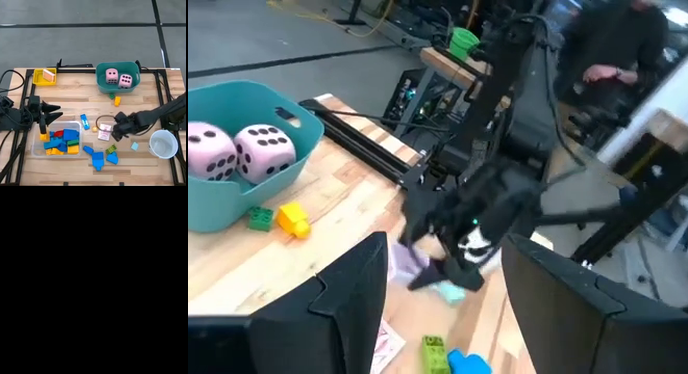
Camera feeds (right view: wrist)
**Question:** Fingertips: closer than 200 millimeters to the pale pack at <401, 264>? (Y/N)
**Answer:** N.

